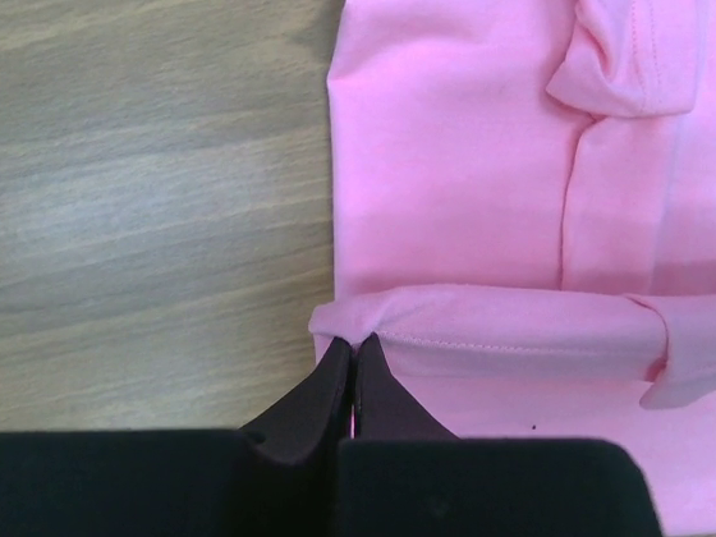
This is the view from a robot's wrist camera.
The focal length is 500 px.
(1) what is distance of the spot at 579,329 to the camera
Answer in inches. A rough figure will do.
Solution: 6 in.
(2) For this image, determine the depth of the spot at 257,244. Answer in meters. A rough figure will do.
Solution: 0.20 m.
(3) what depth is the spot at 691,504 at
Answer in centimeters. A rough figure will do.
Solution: 23 cm.
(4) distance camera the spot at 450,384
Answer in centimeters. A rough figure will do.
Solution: 20 cm.
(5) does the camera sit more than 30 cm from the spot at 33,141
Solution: Nope.
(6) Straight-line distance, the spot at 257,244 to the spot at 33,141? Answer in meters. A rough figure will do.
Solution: 0.09 m.
